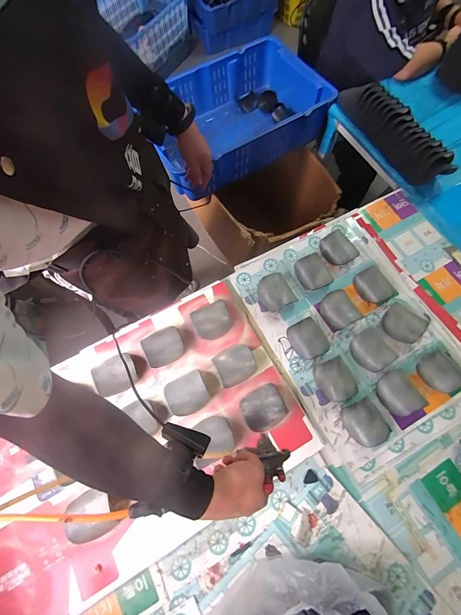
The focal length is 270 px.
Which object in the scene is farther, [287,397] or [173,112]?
[287,397]

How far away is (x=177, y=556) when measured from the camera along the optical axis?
54.6 centimetres

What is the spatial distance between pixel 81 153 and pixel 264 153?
91.3cm

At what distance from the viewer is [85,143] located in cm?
27.8

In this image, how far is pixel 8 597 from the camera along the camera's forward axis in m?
0.527

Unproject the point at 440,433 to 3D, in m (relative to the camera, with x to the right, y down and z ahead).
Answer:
(0.486, 0.292, 0.630)

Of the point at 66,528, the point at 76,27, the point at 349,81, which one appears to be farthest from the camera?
the point at 349,81

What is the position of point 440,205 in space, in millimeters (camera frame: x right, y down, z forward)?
(666, -321, 869)

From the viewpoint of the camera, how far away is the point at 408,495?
58.8cm

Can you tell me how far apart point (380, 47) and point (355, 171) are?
0.436 metres

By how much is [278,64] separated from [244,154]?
535 millimetres

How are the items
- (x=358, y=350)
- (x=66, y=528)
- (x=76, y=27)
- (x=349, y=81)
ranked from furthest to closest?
(x=349, y=81)
(x=358, y=350)
(x=66, y=528)
(x=76, y=27)

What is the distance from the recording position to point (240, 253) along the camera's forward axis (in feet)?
3.426

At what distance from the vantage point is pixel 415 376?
66.3cm

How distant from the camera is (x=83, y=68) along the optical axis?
24.9cm

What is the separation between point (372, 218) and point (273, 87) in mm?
861

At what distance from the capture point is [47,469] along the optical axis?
0.591 metres

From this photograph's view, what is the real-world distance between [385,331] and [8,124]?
0.788m

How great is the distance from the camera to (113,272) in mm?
507

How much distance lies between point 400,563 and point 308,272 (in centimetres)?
65.1

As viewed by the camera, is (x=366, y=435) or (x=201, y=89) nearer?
(x=366, y=435)

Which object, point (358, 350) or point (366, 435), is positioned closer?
point (366, 435)

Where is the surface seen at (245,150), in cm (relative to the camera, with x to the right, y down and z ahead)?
(5.1, -55.2, 96.8)
